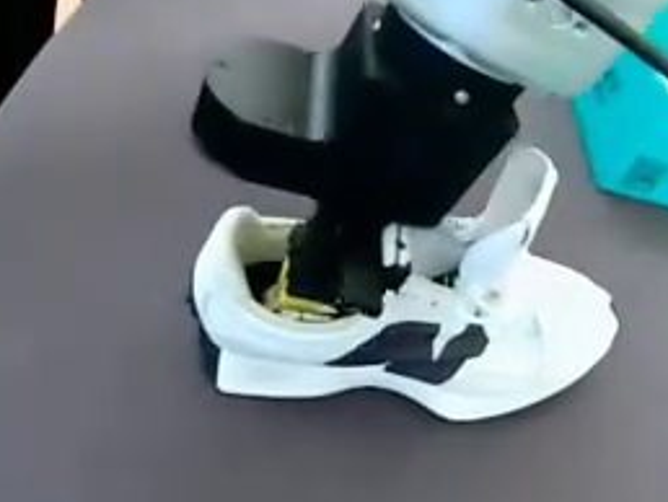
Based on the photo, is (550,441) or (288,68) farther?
(550,441)

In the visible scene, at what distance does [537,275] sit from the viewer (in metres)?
0.35

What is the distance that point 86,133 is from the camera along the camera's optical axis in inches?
19.57

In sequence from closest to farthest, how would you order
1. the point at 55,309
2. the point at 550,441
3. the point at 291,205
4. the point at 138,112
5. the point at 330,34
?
the point at 550,441
the point at 55,309
the point at 291,205
the point at 138,112
the point at 330,34

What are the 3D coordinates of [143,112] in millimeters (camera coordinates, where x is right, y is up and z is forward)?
(-191, 144, 516)

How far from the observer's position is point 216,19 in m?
0.63

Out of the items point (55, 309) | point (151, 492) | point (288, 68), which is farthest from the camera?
point (55, 309)

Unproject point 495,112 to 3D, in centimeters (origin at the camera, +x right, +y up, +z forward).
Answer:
(5.7, 5.2, 19.0)

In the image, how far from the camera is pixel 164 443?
32.7cm

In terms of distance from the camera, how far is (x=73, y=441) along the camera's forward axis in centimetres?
32.2

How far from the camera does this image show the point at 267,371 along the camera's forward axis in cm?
33.7

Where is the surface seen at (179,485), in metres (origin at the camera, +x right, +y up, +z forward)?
(-0.101, -0.142, 0.311)

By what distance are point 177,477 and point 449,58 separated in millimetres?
285

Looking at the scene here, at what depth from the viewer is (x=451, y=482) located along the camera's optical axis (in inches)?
12.75

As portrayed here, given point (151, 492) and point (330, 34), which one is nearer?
point (151, 492)

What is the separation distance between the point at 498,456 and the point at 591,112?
0.39 metres

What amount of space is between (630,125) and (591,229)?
110mm

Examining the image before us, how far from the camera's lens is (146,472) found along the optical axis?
31.4 cm

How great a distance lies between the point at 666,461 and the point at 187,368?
1.198ft

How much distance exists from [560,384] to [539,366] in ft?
0.08

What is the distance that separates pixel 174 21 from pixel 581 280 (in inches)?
21.90

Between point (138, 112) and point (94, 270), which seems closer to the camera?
point (94, 270)

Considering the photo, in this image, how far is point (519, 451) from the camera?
340 mm
